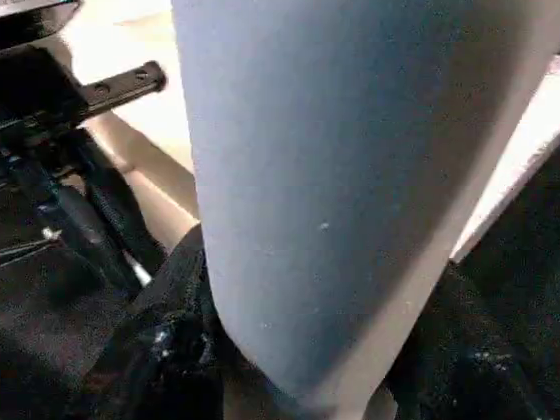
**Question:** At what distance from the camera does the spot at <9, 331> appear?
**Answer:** Roughly 18.4 cm.

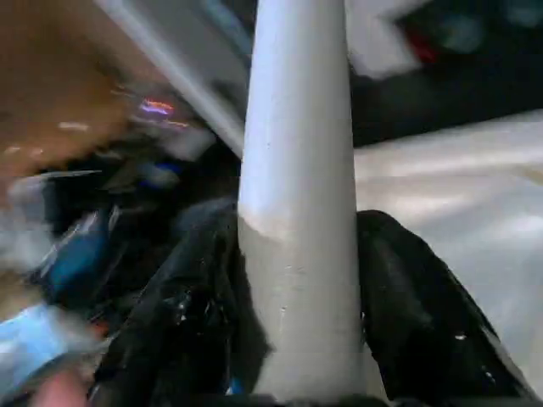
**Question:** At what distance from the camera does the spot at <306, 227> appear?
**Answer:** Roughly 8.6 cm.

